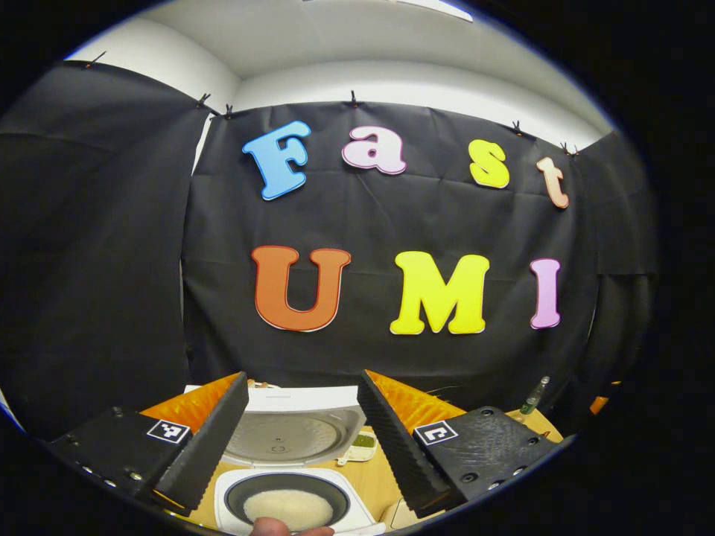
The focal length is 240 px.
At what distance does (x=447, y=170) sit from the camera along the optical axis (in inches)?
28.41

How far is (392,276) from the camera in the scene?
0.710m

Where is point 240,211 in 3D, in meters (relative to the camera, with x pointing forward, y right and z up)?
(0.683, -0.371, 0.215)

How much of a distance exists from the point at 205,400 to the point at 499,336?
847mm

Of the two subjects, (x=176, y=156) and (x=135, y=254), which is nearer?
(x=135, y=254)

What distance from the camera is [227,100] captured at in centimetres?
70.4

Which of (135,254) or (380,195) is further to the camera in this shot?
(380,195)

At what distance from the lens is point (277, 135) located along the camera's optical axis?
710mm

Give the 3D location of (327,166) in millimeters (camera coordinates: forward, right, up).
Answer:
(724, -87, 386)

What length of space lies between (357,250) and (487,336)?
54.8cm

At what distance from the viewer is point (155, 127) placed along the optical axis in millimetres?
422

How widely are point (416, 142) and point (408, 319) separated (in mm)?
685

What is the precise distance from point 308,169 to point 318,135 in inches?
6.70

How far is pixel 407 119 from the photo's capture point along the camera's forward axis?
0.726 meters

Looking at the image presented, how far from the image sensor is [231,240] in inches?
26.29

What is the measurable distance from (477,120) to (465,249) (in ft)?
2.113

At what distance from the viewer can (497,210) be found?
2.320 ft

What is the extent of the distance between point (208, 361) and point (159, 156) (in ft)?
2.639

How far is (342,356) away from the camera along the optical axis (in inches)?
26.29

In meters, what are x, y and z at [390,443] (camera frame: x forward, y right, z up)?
(0.078, 0.020, -0.087)
